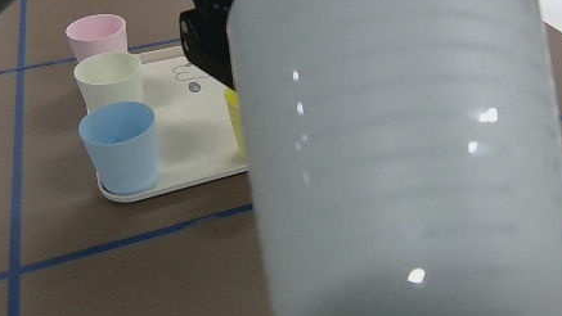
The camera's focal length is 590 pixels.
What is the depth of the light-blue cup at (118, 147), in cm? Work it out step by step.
True size ≈ 9.8 cm
Edges: (115, 103), (122, 194)
Apparent size = √((122 - 115)² + (194 - 103)²) = 91 px
Distance = focal length × true size / apparent size = 590 × 9.8 / 91 = 63.5 cm
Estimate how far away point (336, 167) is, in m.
0.130
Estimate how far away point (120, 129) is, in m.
0.653
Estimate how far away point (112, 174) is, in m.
0.621
